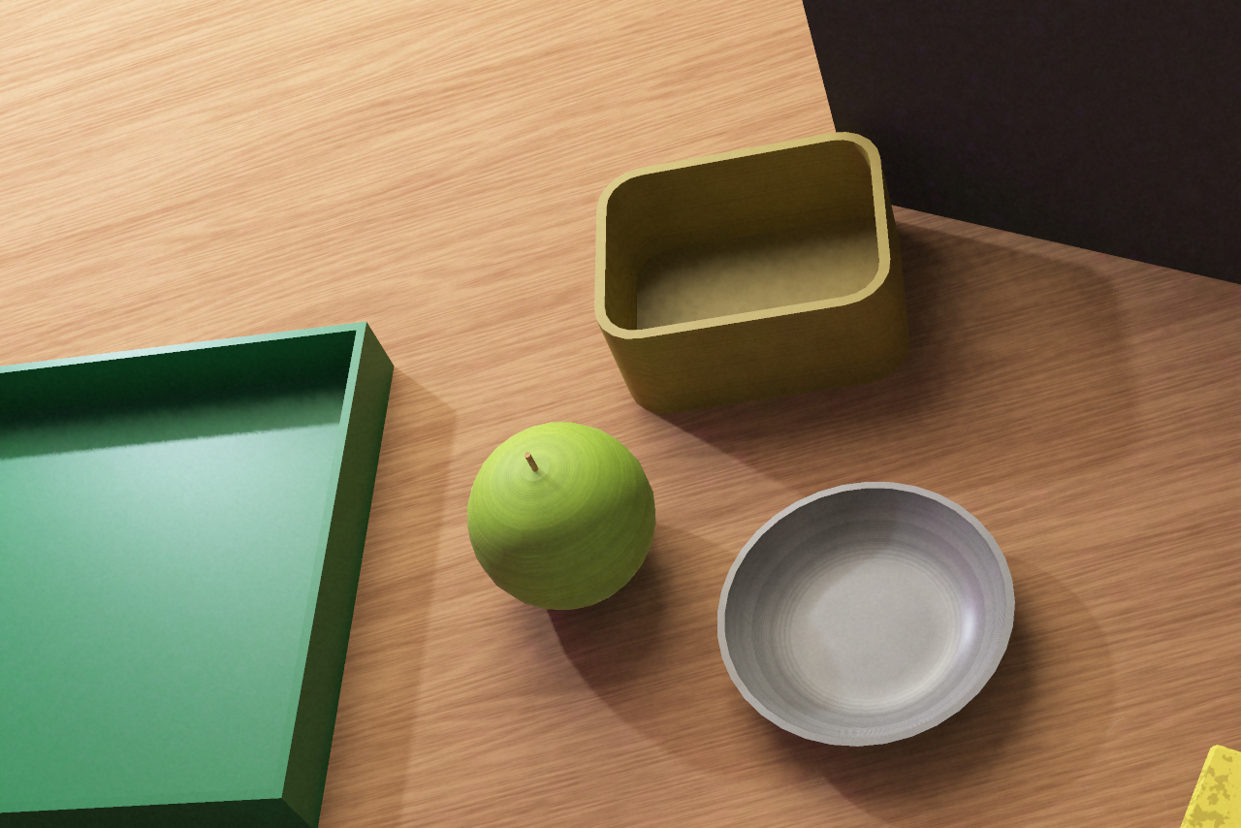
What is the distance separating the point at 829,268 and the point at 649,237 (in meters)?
0.09

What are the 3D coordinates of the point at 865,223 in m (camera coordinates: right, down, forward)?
(0.111, -0.086, 0.844)

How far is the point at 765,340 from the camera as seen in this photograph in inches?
30.45

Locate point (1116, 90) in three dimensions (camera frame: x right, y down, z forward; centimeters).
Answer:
(19.1, -12.4, 71.6)

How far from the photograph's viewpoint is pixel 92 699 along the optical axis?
809mm

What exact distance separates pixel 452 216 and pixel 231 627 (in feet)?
0.78

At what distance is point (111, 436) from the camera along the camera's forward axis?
895 millimetres

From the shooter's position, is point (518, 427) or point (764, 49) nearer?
point (518, 427)

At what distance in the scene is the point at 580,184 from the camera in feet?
2.99

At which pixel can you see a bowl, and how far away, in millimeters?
[866,614], 730 millimeters

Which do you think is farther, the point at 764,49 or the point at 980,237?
the point at 764,49

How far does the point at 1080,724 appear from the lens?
684mm

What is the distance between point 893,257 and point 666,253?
127 millimetres

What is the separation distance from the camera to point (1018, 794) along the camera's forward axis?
0.68 metres

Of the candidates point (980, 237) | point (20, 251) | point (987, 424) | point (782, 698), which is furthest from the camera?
point (20, 251)

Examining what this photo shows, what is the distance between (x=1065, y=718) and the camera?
68.7 centimetres

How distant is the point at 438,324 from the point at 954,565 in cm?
28.6

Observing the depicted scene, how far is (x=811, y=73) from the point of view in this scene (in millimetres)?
911
